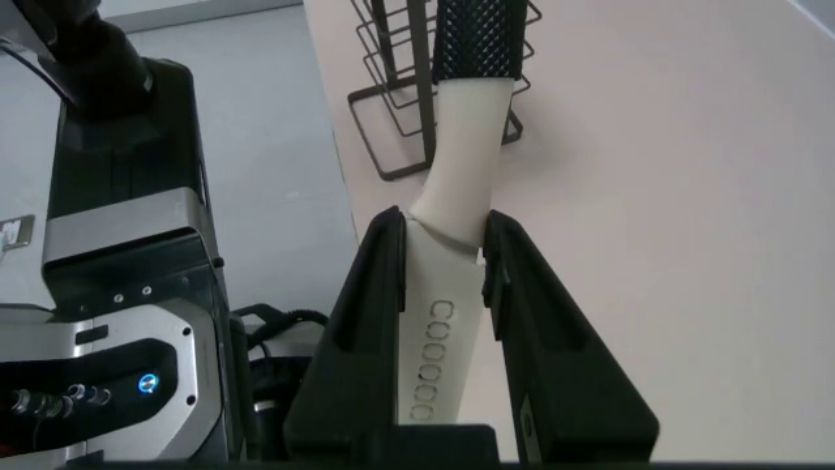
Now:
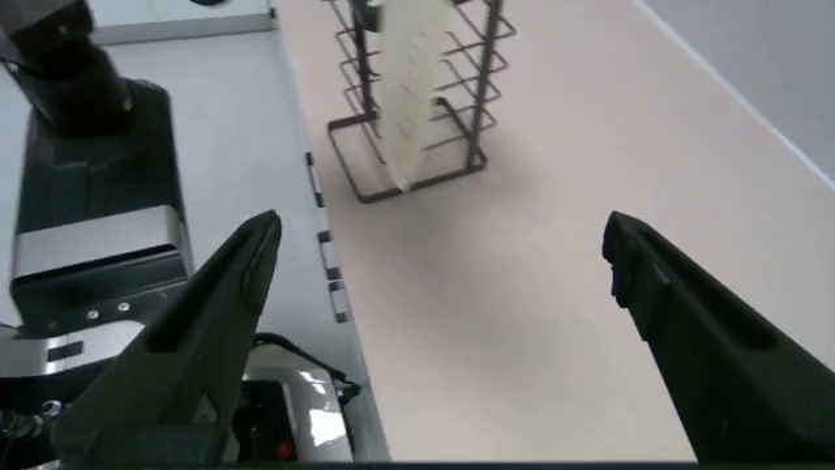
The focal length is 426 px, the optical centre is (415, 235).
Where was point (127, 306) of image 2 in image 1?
[149, 290]
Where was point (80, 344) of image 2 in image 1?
[105, 327]
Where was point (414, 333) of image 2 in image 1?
hidden
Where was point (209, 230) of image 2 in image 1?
[252, 208]
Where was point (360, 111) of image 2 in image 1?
[380, 80]
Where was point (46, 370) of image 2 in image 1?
[74, 353]
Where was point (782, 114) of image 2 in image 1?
out of view
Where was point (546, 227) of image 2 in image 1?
[587, 203]
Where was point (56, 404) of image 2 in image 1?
[80, 387]
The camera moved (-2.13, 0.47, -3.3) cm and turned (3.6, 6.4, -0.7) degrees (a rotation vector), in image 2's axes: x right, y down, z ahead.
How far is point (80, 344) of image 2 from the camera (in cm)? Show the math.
Match in image 1: (105, 327)
Lens distortion: small
Corrected for the turn = (105, 327) rotated by (-3.6, -6.4, 0.7) degrees = (18, 361)
Shift in x = 18 − 80 = -62 px
Pixels from centre = 18 − 415 = -397 px
Depth = (focal length × move right − pixels from centre × move ahead) ÷ shift = (426 × (-2.13) − (-397) × (-3.3)) ÷ (-62) = (-907.38 − 1310.1) ÷ (-62) = -2217.48 ÷ (-62) = 35.8 cm
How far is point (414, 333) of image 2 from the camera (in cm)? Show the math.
Match in image 1: hidden, so can't triangulate
Estimated depth ≈ 38.9 cm
